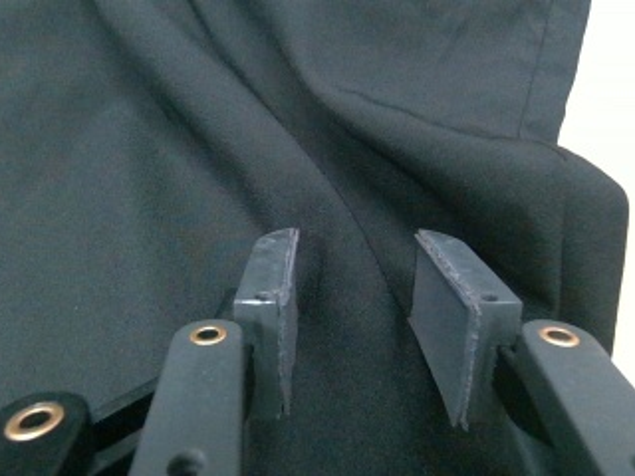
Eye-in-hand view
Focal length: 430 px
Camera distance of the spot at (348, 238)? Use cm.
About 12.1 cm.
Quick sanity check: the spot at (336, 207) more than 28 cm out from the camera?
No.
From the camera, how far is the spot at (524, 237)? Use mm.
About 102 mm.
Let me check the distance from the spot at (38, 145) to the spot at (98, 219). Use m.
About 0.049 m.
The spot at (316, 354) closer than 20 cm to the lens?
Yes.
